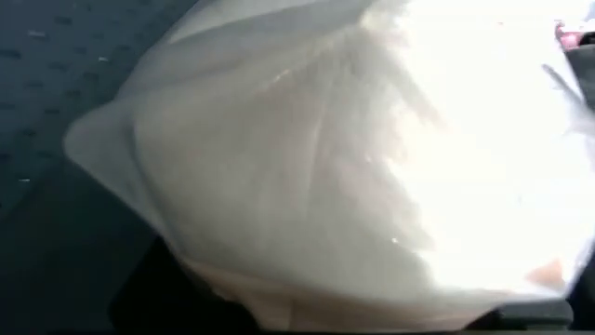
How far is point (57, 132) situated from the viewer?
10.03 inches

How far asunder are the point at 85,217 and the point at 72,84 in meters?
0.119

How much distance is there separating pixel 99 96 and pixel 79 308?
184 millimetres

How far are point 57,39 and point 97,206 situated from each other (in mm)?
142

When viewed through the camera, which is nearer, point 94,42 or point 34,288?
point 34,288

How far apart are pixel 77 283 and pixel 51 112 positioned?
14.2cm

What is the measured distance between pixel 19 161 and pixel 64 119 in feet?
0.157

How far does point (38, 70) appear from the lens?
241 millimetres

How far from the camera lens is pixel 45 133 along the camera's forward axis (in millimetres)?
247

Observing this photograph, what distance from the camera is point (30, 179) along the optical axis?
9.42 inches

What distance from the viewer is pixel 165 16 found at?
0.355 metres

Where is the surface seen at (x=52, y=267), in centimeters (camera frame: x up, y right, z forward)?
(-6.6, -16.9, 21.1)

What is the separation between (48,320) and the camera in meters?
0.194

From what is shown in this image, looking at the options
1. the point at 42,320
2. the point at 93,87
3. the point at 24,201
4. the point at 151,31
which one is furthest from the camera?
the point at 151,31

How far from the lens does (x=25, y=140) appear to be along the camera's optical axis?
23.4 cm

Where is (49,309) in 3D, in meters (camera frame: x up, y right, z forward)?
(-0.089, -0.160, 0.198)

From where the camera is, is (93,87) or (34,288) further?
(93,87)

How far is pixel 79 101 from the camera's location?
26.9 cm

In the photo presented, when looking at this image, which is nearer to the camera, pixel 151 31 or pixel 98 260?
pixel 98 260

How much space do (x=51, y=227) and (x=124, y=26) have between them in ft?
0.668

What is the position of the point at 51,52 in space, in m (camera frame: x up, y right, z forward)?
(0.097, -0.200, 0.249)

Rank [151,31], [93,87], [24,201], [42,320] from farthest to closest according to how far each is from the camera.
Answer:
[151,31]
[93,87]
[24,201]
[42,320]

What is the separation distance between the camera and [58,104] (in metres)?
0.255
